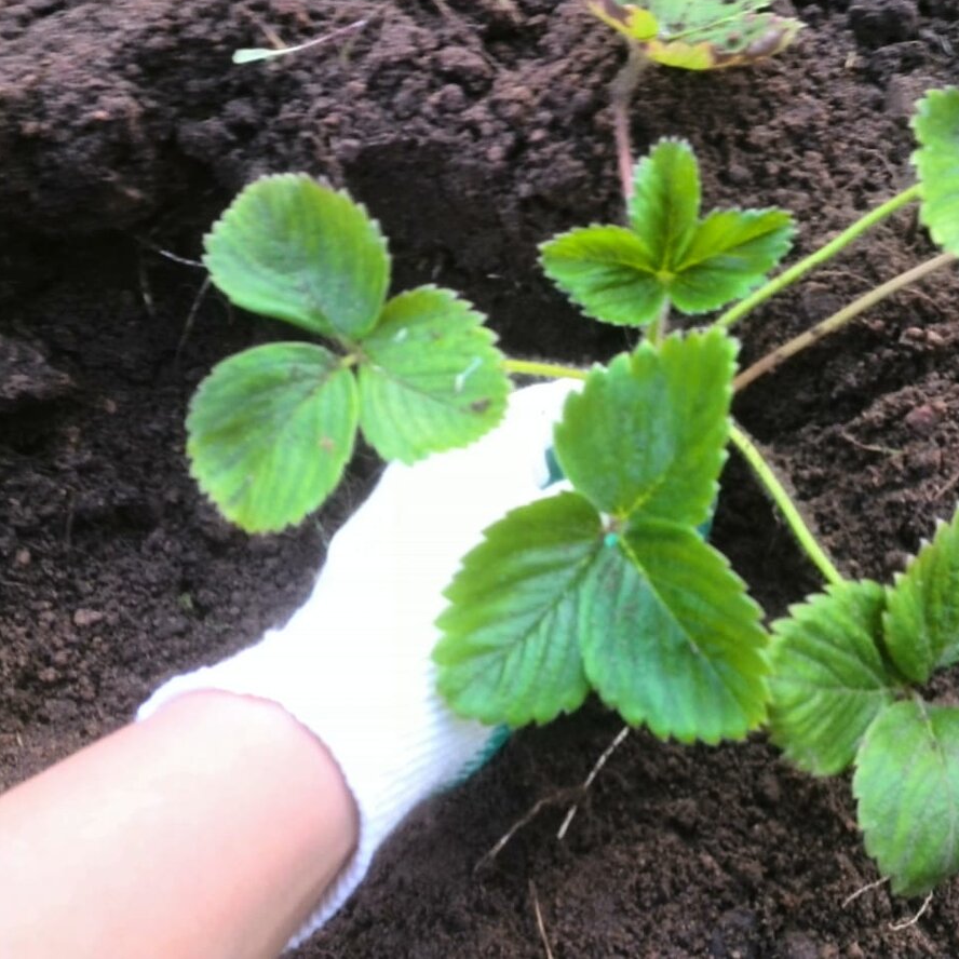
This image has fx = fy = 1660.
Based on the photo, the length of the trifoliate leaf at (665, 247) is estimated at 64 millimetres.
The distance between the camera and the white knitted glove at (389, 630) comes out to 467 millimetres.
